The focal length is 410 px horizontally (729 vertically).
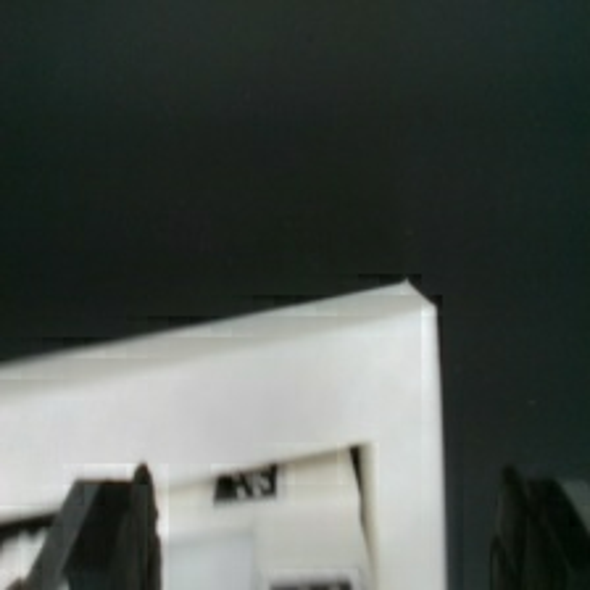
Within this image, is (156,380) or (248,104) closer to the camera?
(156,380)

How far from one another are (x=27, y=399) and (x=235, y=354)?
58 mm

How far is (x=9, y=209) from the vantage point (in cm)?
13.8

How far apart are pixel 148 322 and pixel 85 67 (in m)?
0.05

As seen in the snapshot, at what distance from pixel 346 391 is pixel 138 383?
0.06m

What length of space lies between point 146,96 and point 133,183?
17mm

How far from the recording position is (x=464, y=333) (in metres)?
0.15

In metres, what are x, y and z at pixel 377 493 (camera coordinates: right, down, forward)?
(0.023, 0.033, 0.121)

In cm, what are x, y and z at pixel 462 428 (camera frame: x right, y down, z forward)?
(5.9, 2.8, 15.1)

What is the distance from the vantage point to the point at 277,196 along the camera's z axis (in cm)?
14.1

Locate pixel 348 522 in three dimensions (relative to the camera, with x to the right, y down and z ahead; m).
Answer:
(0.014, 0.036, 0.115)

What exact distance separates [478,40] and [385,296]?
5.7 cm

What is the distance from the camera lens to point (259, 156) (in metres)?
0.14

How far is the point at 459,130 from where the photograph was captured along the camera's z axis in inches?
5.57

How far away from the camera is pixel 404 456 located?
0.397 ft

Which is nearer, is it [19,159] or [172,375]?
[172,375]

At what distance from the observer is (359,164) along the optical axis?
0.14 meters

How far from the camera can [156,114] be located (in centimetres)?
13.7

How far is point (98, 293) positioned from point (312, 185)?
7.5cm

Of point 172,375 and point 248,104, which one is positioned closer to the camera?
point 172,375

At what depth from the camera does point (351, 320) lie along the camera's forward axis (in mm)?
123
